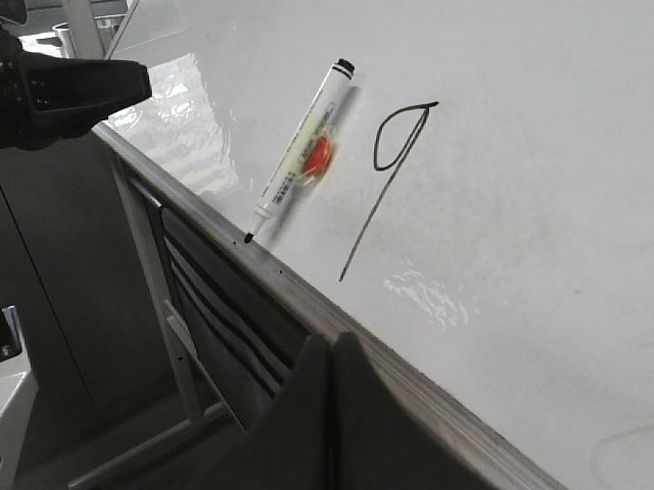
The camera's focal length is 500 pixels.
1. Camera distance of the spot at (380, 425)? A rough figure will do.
about 0.07 metres
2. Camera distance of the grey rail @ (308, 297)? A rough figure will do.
about 0.31 metres
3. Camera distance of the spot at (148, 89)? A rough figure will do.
about 0.32 metres
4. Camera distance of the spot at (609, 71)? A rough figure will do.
about 0.23 metres
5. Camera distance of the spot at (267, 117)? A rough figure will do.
about 0.41 metres
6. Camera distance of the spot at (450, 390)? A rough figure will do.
about 0.23 metres
